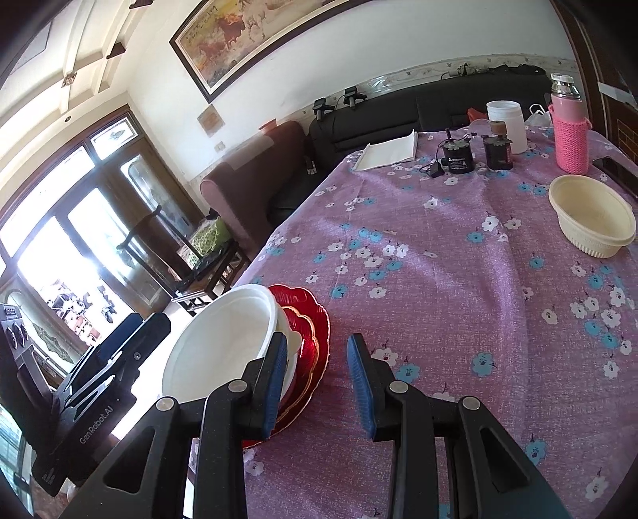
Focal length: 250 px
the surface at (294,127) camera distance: 1696 mm.
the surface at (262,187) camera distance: 1483 mm.
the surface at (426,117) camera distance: 1106 mm.
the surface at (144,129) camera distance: 2330 mm.
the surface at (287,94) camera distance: 1575 mm.
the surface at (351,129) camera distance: 1402 mm.
